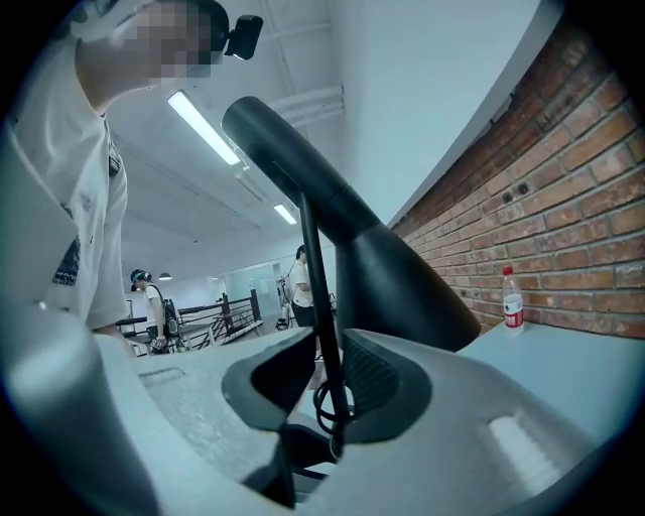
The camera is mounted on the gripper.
Q: In this image, is the dark shade near (x=393, y=272) over 7.9 centimetres away from the camera? Return a boolean.
A: true
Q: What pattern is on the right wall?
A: It has rows of reddish-brown bricks with lighter joints between them.
Q: what is distance between the stem near (x=313, y=272) and the spot at pixel (x=273, y=255)
No need to be exact.
A: 524 centimetres
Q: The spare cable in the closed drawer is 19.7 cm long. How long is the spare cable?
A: The spare cable is 19.7 cm long.
Q: How much distance separates the camera from the stem near (x=313, y=272)? No need to be exact.
A: 11 centimetres
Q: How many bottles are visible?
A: There is one bottle.
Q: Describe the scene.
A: A black lamp-like object with a thin stem stands behind the gripper's dark pads, with a bottle on a white surface to the right. A person in a white top with a blurred face is close by on the left, and other people are in the background. The room has a brick wall, a white ceiling and bright strip lights.
Q: The spot at pixel (x=417, y=154) or the spot at pixel (x=267, y=257): which one is farther away from the camera?
A: the spot at pixel (x=267, y=257)
